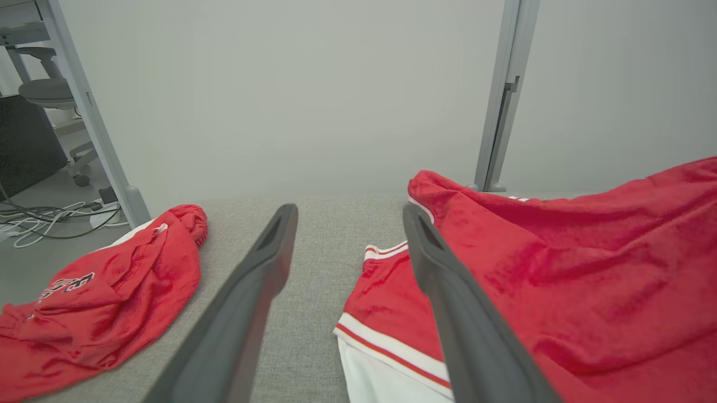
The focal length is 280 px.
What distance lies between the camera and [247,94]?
0.635 m

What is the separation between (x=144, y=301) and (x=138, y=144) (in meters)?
0.676

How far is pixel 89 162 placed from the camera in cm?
148.8

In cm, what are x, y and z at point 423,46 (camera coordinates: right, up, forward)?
(13.6, 31.2, 56.8)

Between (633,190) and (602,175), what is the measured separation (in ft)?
1.817

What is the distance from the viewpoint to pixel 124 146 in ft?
2.354

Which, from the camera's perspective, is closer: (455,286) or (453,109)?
(455,286)

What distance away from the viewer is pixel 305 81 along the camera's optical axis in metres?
0.614

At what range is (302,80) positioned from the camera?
2.012 ft

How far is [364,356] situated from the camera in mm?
192

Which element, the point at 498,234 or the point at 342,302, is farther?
the point at 498,234

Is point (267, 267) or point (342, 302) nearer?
point (267, 267)

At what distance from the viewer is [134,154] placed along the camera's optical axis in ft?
2.383

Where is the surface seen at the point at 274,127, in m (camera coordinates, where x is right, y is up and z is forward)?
(-0.205, 0.164, 0.669)

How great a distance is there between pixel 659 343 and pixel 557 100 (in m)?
0.586

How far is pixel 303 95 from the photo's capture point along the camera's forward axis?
2.062ft

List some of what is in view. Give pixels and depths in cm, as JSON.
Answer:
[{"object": "garment", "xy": [560, 269], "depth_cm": 22.9}]

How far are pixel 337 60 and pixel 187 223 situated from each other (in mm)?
457
